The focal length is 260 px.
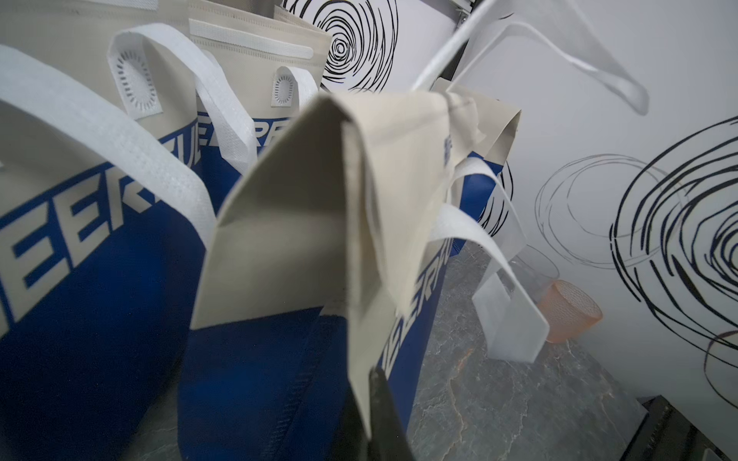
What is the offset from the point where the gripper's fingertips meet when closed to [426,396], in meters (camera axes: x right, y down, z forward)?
(0.067, 0.122, 0.195)

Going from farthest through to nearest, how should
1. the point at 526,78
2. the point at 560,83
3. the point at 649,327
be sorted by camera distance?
the point at 526,78 → the point at 560,83 → the point at 649,327

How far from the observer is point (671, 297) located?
402mm

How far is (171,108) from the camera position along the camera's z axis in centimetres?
16.0

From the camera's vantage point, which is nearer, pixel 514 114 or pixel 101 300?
pixel 101 300

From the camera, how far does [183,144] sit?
0.177 meters

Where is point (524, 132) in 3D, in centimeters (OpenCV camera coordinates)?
(35.5, -21.1, 57.7)

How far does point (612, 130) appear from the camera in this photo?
455 millimetres

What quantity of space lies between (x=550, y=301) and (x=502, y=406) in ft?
0.621

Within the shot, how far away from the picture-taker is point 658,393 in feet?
1.375

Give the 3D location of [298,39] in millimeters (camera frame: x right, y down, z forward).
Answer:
(-65, -174, 248)

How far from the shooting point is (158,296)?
0.174 meters

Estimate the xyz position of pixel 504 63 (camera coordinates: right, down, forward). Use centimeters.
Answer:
(32.7, -37.7, 61.1)

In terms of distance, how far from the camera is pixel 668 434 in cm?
36.3

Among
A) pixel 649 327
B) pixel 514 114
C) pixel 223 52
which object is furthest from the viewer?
pixel 649 327

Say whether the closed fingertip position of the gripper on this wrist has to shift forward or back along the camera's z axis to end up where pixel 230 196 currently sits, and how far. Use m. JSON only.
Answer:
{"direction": "back", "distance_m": 0.040}

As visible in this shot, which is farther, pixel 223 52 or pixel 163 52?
pixel 223 52

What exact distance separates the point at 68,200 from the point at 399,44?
2.375 feet

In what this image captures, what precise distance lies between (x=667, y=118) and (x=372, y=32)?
0.569 metres

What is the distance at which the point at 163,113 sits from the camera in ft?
0.504

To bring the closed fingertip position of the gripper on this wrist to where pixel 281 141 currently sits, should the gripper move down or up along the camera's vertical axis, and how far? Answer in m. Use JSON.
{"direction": "up", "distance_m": 0.066}

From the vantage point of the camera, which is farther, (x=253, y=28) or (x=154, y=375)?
(x=253, y=28)

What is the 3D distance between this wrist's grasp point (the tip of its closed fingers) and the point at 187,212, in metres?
0.093

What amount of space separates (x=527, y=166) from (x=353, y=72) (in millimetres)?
461

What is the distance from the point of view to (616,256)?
45.5 cm

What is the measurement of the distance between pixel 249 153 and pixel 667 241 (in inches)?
23.67

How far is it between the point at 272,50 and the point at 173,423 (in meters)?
0.309
